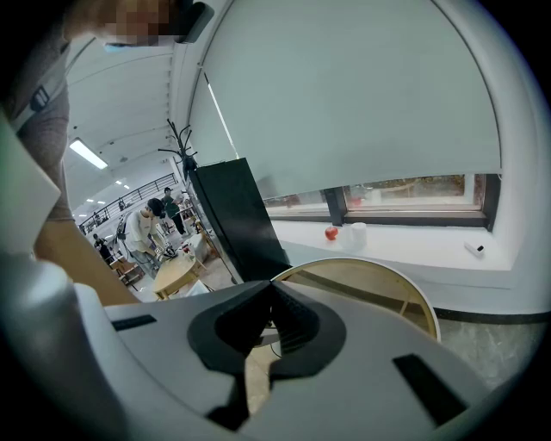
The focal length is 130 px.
Q: Let me check the distance from the spot at pixel (349,183) to the spot at pixel (324,238). I need it in cm. Reply in plain English.
A: That's roughly 37.1 centimetres.
Q: Let me check the distance from the spot at pixel (285,277) to the spot at pixel (168,172). I need it in cm. Reply in plain English.
A: That's roughly 764.1 centimetres.
Q: Let me check the distance from the spot at pixel (381,161) to the spot at pixel (350,217). I need it in cm. Reply in plain English.
A: That's roughly 42.7 centimetres.
Q: So how far away from us is the spot at pixel (350,217) in this picture in cm? Reply in plain English.
A: It's about 80.3 centimetres away.
Q: Please tell me the depth of the spot at pixel (349,183) as seen from the camera. I need it in cm. Reply in plain English.
A: I'd estimate 62.0 centimetres.
Q: Depth to the spot at pixel (168,172), please. I need it in cm. Reply in plain English.
A: The depth is 531.1 centimetres.
Q: Let me know whether the spot at pixel (324,238) is farther from the camera than 200 centimetres. (yes/no)
A: No
Q: please estimate depth for the spot at pixel (223,214)
I need it in cm. Reply in plain English.
A: The depth is 75.6 centimetres.
